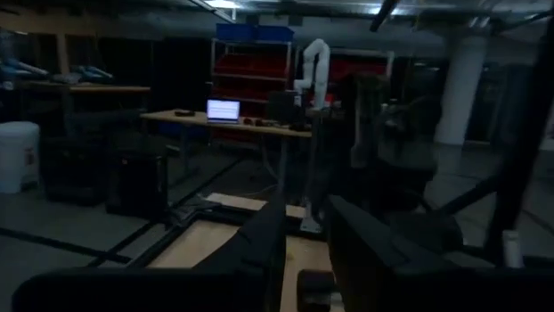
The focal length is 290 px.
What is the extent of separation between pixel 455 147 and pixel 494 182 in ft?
17.148

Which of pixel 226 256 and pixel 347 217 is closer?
pixel 226 256

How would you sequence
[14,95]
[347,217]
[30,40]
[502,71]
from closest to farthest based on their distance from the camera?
[347,217] < [14,95] < [30,40] < [502,71]

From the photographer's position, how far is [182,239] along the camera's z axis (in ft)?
2.248

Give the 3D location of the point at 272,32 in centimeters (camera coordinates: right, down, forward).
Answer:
(-5.2, -156.8, 367.4)

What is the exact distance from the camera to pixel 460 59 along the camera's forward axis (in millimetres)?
4721

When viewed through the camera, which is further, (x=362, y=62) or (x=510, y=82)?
(x=510, y=82)

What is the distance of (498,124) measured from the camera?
190.62 inches

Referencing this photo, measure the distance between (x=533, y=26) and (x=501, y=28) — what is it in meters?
0.477

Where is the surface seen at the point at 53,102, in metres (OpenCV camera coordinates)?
(-2.360, -0.560, 3.031)

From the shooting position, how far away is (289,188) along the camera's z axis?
3172 mm

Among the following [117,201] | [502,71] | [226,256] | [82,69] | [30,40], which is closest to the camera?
[226,256]

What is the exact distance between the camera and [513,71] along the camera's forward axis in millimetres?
4673

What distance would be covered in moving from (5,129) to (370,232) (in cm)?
344.3

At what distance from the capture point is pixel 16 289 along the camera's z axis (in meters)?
1.562

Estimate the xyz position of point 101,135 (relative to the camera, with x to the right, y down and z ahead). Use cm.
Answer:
(-196.8, -23.5, 322.8)

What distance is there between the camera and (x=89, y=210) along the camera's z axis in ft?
8.092

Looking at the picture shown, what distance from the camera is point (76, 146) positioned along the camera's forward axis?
251.7 centimetres

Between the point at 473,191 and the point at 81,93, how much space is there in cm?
352.0

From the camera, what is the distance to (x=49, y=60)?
166.57 inches

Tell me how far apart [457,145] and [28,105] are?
6.104 meters

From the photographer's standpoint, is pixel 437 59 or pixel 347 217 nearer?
pixel 347 217

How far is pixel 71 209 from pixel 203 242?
239.9cm
